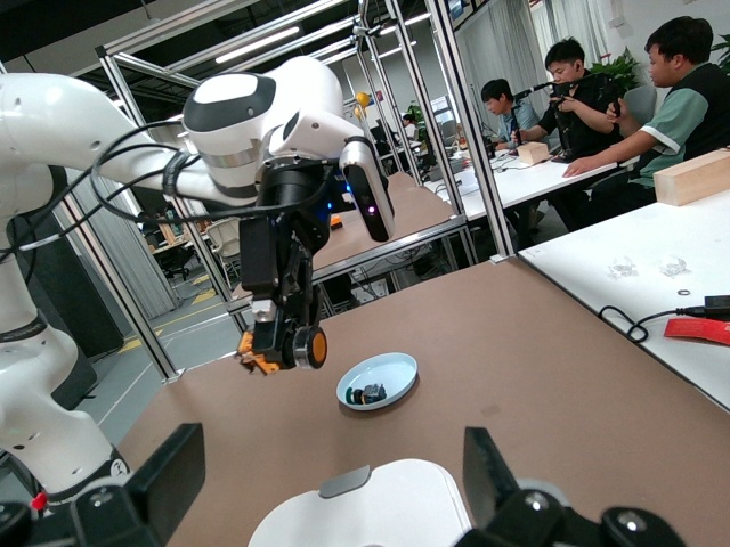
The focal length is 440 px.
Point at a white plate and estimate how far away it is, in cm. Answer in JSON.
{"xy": [394, 370], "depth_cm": 97.8}
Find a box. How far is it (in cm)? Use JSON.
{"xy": [533, 153], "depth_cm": 254.3}
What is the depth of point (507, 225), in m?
1.353
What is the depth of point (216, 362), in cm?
144.7
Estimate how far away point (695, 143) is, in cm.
186.2
